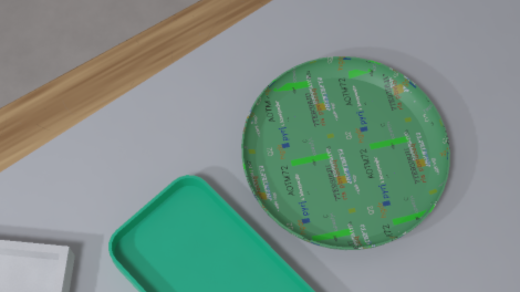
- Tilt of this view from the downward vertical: 23°
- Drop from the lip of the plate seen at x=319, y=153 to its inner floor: 0.5 in
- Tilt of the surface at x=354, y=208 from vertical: 90°
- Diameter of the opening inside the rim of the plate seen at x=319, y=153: 5.5 in
